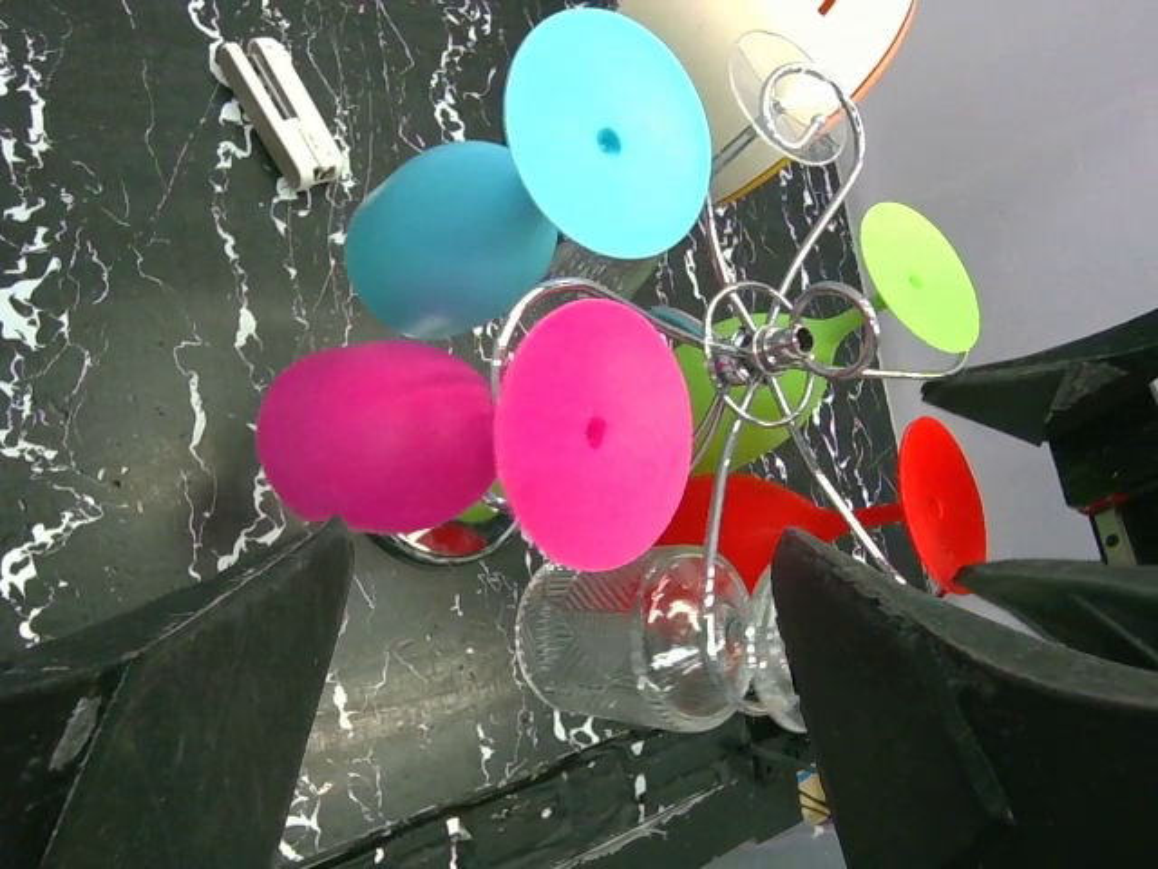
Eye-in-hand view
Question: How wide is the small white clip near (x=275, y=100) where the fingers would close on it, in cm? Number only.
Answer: 4.3

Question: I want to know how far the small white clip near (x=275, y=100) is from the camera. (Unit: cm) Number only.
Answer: 48.6

